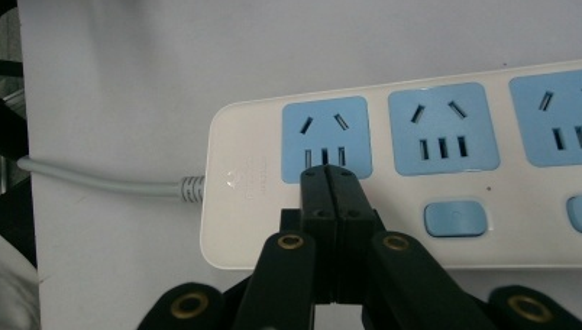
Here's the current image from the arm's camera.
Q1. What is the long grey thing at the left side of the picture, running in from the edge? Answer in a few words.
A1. A grey power cable

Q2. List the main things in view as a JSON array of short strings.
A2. ["white power strip", "blue socket panels", "blue buttons", "grey cable", "black gripper", "pale surface"]

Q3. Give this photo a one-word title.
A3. Sockets

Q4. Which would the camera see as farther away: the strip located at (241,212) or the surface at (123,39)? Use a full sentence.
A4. Comparing the strip located at (241,212) with the surface at (123,39), the object at greater depth is the surface at (123,39).

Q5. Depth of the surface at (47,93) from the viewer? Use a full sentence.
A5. The camera's distance to the surface at (47,93) comes out to 21.5 centimeters.

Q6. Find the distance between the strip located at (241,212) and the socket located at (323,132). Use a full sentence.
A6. The distance from the strip located at (241,212) to the socket located at (323,132) is 4.4 centimeters.

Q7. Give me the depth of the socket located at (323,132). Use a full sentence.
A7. From the look of it, the socket located at (323,132) is 12.3 centimeters from the camera.

